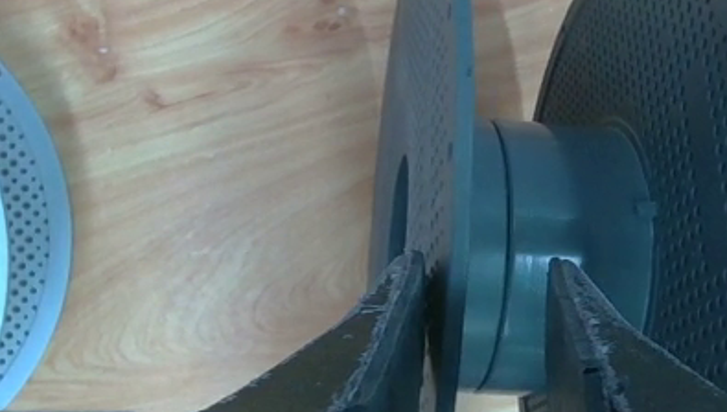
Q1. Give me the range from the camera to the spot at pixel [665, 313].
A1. The spot at pixel [665, 313] sits about 17.0 centimetres away.

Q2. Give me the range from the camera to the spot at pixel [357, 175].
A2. The spot at pixel [357, 175] sits about 33.1 centimetres away.

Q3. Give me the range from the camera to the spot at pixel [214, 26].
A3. The spot at pixel [214, 26] sits about 32.4 centimetres away.

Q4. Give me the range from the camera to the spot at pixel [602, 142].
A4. The spot at pixel [602, 142] sits about 19.5 centimetres away.

